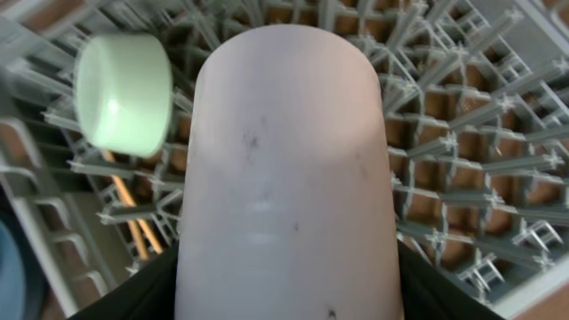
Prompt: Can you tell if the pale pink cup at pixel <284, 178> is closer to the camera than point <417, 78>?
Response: yes

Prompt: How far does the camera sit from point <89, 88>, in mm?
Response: 248

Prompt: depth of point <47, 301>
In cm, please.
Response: 32.2

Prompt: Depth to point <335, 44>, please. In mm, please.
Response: 88

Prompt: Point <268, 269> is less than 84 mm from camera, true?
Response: yes

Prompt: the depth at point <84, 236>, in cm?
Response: 27.4

